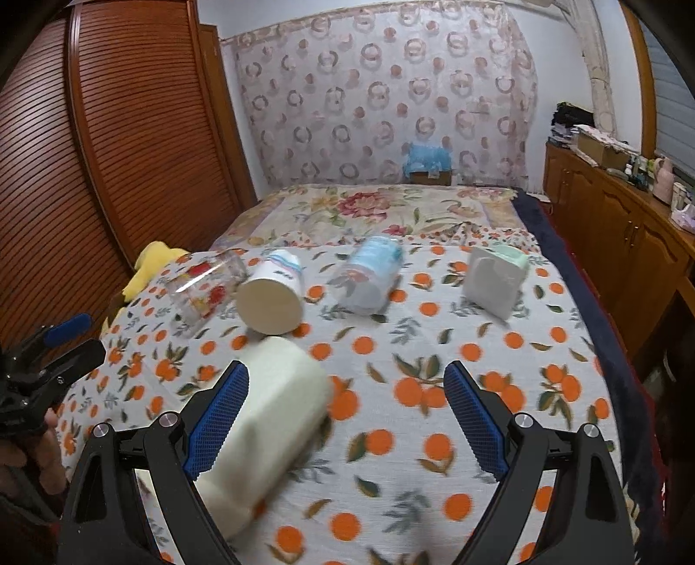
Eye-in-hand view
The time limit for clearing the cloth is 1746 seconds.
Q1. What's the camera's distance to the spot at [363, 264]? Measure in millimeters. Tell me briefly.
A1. Roughly 254 millimetres from the viewpoint.

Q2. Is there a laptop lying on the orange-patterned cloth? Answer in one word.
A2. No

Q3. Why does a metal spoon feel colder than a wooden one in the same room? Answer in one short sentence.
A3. Metal conducts heat away from your hand faster than wood does.

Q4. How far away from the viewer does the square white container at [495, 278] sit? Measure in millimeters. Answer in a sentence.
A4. It's roughly 236 millimetres from the lens.

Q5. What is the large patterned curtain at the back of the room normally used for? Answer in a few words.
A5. Covering a window

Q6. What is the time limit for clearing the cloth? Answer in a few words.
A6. 1746 seconds

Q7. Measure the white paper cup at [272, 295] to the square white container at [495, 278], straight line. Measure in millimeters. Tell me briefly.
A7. Roughly 220 millimetres.

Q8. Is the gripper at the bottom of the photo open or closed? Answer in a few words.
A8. It is open

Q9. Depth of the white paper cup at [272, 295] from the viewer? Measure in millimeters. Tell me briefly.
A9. Somewhere near 249 millimetres.

